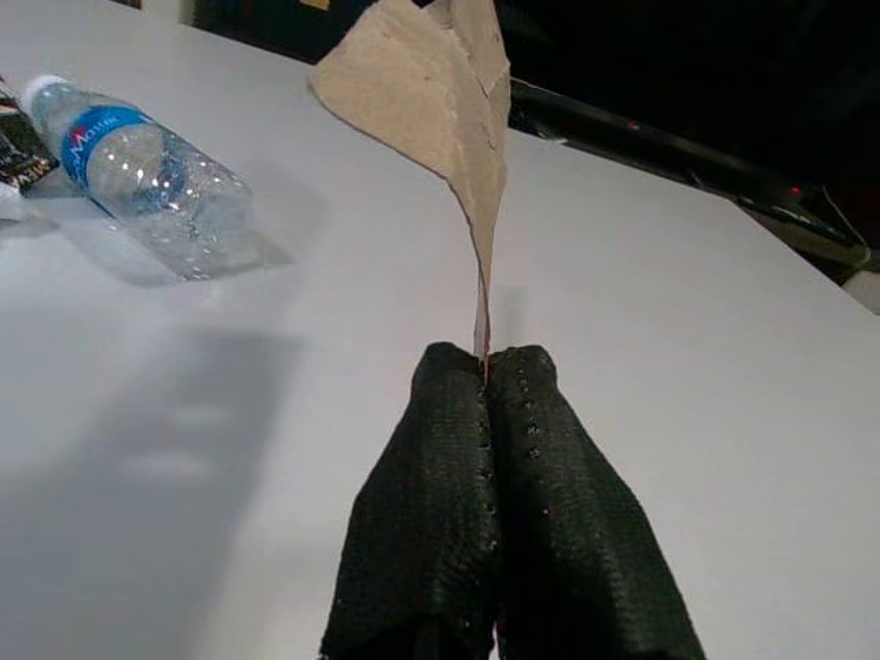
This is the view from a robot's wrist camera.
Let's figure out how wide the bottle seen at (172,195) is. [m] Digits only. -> 0.049
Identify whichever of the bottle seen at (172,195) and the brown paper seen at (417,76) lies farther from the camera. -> bottle
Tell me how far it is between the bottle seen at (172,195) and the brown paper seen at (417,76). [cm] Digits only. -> 18.3
